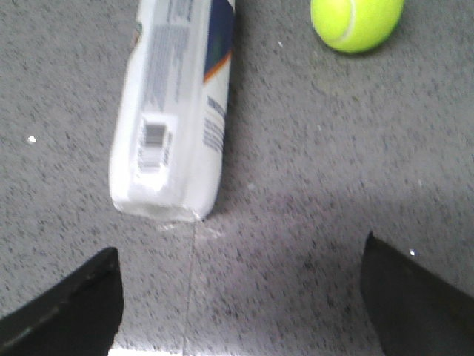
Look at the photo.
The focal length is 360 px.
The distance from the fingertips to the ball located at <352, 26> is 21 centimetres.
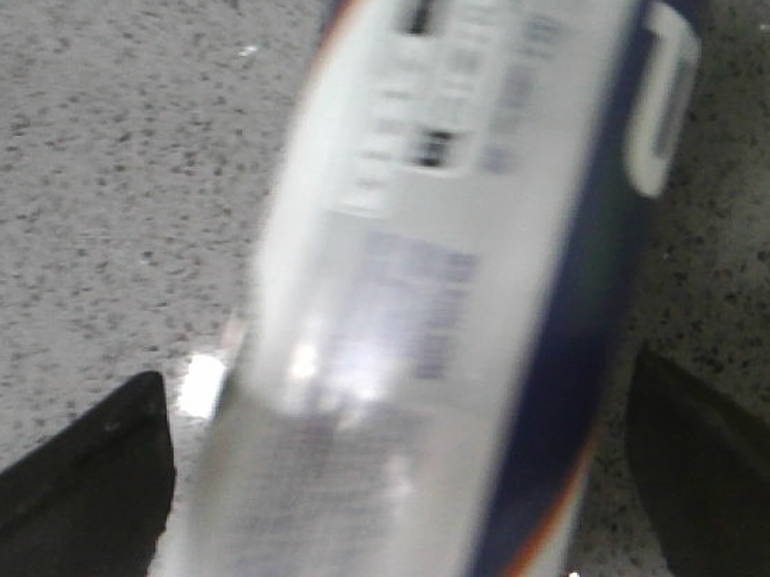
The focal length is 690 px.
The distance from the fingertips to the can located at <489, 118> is 5 centimetres.
